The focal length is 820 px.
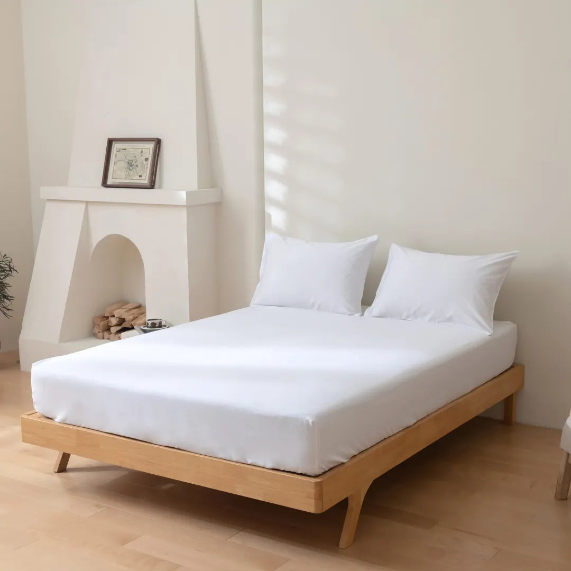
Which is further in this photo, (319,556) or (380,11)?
(380,11)

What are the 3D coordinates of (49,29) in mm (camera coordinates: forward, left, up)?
(6074, 1743, 1896)

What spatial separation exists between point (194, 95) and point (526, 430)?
9.57 ft

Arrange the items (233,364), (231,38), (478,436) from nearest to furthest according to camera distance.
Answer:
1. (233,364)
2. (478,436)
3. (231,38)

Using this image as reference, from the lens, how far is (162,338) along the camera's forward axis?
412 centimetres

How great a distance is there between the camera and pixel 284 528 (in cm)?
323

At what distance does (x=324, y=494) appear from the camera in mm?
2846

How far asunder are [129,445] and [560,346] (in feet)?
7.83

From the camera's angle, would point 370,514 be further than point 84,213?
No

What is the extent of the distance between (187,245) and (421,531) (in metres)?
2.66

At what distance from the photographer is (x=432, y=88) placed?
4582 millimetres

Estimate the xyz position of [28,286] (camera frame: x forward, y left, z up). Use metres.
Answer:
(6.43, 2.02, -0.01)

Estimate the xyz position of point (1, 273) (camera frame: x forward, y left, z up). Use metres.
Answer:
(5.92, 2.05, 0.09)

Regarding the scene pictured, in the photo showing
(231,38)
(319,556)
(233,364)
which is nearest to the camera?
(319,556)

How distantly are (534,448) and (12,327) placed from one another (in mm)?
4047

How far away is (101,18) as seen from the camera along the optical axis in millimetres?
5723

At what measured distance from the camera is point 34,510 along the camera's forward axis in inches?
135

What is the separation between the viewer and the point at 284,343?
3891mm

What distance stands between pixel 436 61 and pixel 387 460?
239 cm

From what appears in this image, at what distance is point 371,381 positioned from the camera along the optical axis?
3256mm

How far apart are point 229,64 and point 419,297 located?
2.06m

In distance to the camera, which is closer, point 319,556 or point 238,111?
point 319,556

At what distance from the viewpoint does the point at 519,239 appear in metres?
4.43
